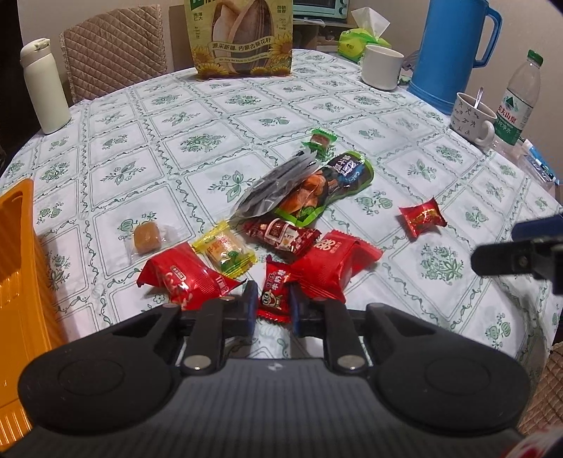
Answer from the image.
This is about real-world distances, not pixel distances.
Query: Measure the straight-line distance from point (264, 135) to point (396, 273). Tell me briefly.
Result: It comes to 21.5 cm.
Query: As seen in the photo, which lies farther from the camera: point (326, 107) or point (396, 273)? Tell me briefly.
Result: Point (326, 107) is the farther one.
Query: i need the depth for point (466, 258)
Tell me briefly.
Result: It's about 19.9 cm away.
